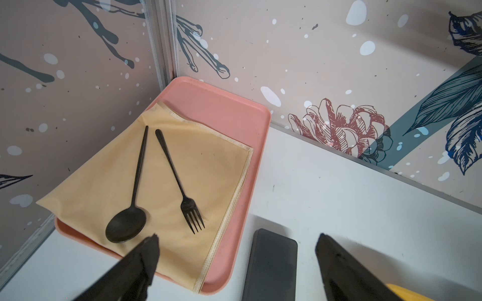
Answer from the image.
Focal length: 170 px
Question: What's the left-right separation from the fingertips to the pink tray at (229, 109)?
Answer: Just about 22 millimetres to the left.

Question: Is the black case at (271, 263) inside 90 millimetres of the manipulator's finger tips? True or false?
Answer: false

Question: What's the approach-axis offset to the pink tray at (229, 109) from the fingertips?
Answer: Something like 361 millimetres.

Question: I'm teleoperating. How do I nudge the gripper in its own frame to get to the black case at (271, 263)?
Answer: It's 49 millimetres to the right, 169 millimetres down and 88 millimetres forward.

